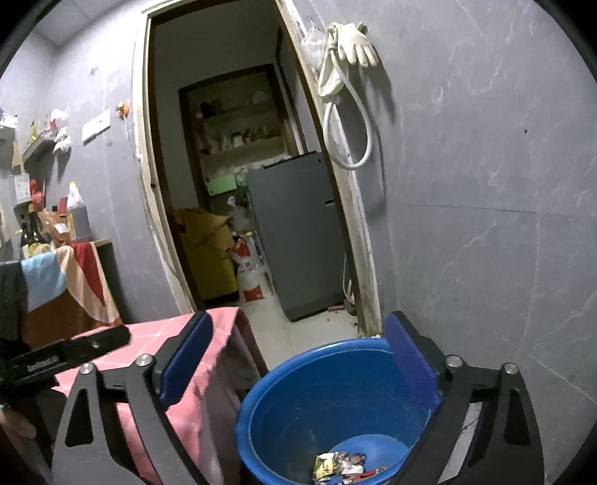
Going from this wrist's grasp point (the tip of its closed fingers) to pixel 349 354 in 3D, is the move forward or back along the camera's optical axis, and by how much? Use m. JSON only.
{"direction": "forward", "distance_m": 0.214}

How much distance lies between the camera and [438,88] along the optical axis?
0.342m

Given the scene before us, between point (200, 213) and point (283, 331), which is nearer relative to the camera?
point (283, 331)

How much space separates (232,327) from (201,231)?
1407 mm

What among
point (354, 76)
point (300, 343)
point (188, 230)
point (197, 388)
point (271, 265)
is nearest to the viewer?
point (197, 388)

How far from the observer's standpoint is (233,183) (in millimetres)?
1786

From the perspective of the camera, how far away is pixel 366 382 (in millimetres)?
332

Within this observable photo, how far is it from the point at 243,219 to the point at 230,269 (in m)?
0.400

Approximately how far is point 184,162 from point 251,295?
130.2 cm

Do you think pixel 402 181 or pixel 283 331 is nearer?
pixel 402 181

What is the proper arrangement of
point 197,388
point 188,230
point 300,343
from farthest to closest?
point 188,230
point 300,343
point 197,388

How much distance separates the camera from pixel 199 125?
1768mm

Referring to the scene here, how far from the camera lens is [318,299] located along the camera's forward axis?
1.253 m

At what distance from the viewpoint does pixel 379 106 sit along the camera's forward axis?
0.600m

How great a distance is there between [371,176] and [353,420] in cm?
75.9

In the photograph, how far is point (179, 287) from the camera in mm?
772

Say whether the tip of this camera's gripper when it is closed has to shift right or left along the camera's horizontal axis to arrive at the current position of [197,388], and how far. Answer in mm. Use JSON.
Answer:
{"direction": "left", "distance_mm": 111}

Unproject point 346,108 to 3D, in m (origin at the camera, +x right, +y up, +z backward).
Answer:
(0.179, 0.506, -0.705)

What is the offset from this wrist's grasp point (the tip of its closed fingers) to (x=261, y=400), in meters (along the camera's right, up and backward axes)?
(-0.053, -0.190, -0.156)

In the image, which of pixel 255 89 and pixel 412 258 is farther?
pixel 255 89

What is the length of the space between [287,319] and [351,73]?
1.273m

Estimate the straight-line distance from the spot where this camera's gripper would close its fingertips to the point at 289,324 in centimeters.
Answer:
119.1

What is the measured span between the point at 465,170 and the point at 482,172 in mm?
51

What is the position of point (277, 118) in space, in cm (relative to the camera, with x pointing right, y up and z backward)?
(-17.9, 120.3, -187.7)

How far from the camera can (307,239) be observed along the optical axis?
1182 mm

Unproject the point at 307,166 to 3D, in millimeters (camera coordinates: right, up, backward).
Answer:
(56, 421, -1128)

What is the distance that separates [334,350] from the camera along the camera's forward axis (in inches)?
13.90
